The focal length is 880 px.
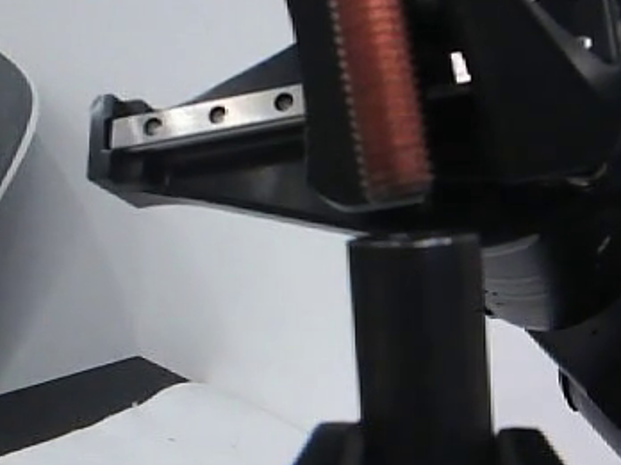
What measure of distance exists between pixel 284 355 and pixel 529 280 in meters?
0.614

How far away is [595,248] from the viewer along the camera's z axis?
19.9cm

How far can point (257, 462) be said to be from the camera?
75.1 cm

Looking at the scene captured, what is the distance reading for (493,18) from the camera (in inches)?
5.01

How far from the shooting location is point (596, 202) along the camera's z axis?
17.2 cm

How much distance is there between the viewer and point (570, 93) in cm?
13.7

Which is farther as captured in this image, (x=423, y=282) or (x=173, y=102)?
(x=173, y=102)

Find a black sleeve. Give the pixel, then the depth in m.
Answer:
(418, 337), 0.109 m

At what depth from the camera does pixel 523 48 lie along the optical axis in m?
0.132

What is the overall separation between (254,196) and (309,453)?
90 mm

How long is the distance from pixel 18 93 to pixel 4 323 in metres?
0.261

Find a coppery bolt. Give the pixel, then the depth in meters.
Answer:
[373,61], 0.115 meters

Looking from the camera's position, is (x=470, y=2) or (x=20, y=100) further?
(x=20, y=100)

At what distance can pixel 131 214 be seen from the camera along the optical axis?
0.855 m

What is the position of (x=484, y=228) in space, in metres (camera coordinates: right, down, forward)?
(0.034, -0.001, 0.172)

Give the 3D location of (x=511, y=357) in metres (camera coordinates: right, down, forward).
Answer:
(0.164, 0.102, 0.707)

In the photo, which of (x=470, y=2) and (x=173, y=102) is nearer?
(x=470, y=2)

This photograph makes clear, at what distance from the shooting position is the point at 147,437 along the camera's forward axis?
73.9 centimetres

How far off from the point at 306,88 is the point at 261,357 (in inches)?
27.41
